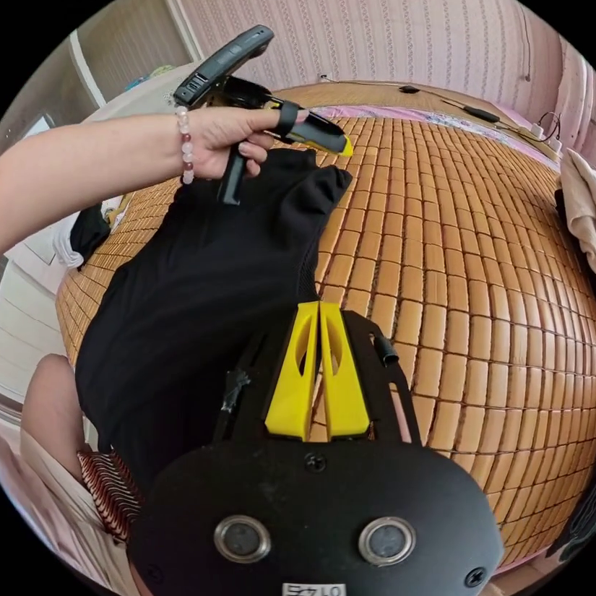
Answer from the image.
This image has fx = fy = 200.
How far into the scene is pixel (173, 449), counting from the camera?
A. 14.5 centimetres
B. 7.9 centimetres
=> A
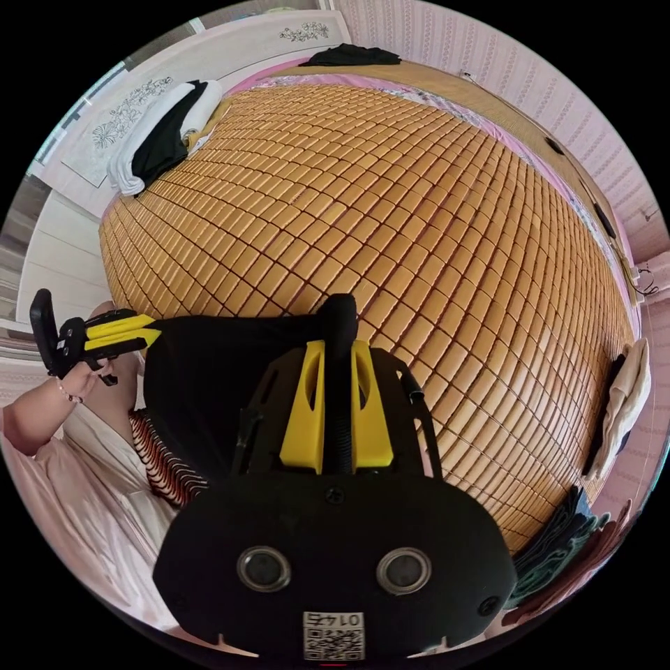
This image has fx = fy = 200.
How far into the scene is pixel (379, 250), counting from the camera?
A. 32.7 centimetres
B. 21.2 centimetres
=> B
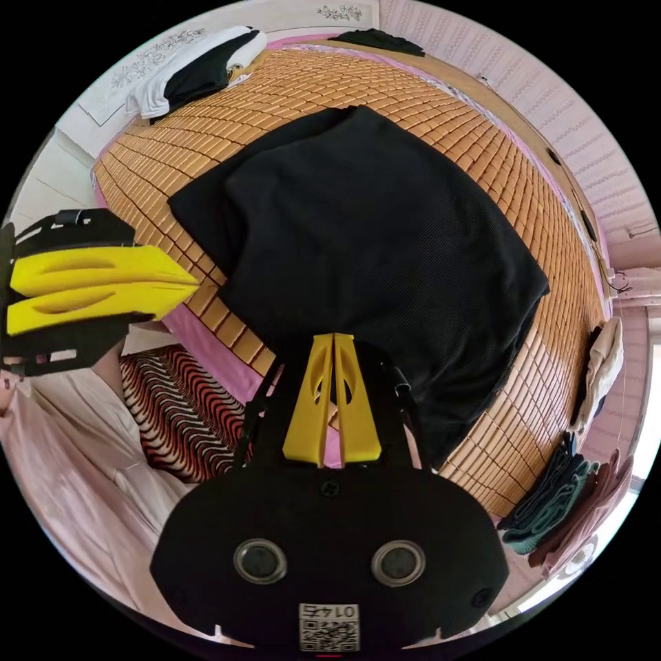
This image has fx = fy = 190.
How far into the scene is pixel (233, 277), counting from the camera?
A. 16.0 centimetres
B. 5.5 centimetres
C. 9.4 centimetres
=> A
